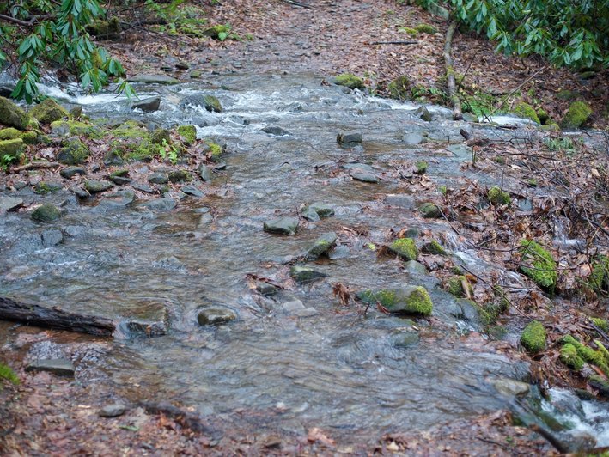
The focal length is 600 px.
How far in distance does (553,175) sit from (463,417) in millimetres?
4307

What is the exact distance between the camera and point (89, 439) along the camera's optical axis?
10.4ft

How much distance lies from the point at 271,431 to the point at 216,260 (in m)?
2.36

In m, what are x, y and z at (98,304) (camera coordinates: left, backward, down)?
(1.58, -4.60, 0.58)

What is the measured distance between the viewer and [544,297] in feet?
18.4

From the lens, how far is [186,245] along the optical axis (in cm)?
581

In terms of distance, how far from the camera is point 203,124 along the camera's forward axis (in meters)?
9.63

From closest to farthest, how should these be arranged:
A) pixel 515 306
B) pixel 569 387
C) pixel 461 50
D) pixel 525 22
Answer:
1. pixel 569 387
2. pixel 515 306
3. pixel 525 22
4. pixel 461 50

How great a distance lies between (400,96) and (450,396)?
30.5 ft

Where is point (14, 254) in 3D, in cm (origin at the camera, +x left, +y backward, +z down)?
(258, -531, 23)

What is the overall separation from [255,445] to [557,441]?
157 cm

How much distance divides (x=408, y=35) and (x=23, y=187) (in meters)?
11.8

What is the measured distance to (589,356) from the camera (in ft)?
15.0

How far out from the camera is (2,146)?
7.19 meters

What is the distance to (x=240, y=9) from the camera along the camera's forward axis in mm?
17596

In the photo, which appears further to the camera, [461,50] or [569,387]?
[461,50]

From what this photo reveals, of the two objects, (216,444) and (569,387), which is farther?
(569,387)

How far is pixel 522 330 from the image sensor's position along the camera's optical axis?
4991 mm

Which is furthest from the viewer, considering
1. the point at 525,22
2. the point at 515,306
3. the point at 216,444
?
the point at 525,22

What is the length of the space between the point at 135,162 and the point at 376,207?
3145 mm

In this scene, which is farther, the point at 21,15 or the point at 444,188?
the point at 444,188

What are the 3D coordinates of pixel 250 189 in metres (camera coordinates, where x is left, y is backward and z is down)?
(0.66, -7.28, -0.47)

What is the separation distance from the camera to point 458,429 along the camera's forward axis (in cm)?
353
